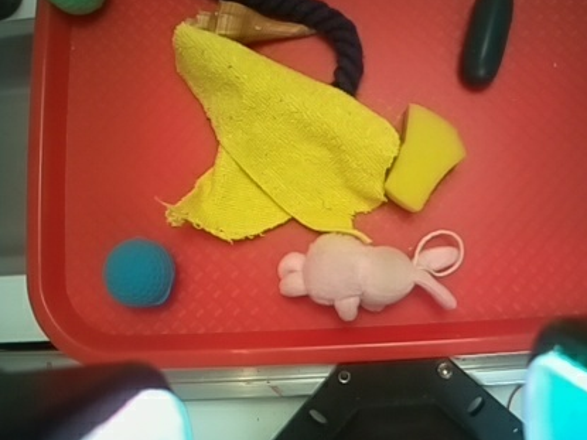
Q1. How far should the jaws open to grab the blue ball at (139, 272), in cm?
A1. I'd say 3.9 cm.

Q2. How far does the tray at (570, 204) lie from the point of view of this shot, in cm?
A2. About 29.2 cm.

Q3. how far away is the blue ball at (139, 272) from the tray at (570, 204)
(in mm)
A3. Roughly 263 mm in a straight line.

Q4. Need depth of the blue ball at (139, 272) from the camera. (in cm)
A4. It's roughly 26.1 cm from the lens.

